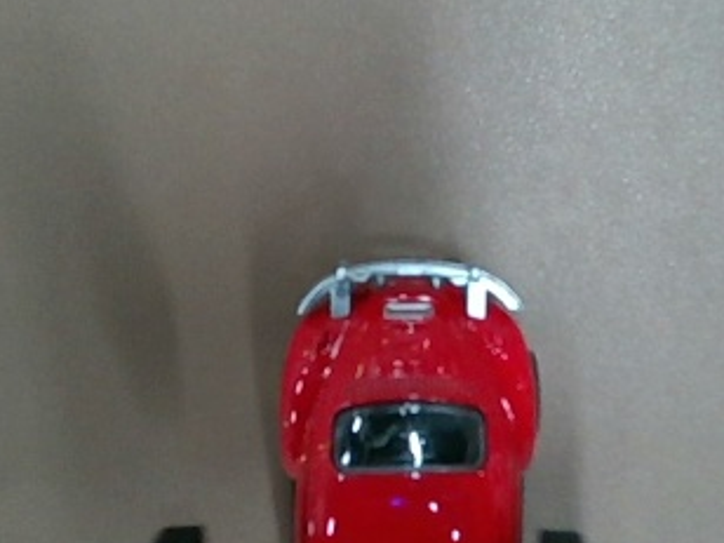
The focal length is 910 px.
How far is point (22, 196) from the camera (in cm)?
16.7
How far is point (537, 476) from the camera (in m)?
0.18
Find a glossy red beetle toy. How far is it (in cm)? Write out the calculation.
Location: (410, 386)
Endpoints: (295, 534), (520, 534)
Apparent size = 520 - 295 = 225 px
True size: about 3.5 cm
Depth = focal length * true size / apparent size = 910 * 3.5 / 225 = 14.2 cm
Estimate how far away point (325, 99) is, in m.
0.17
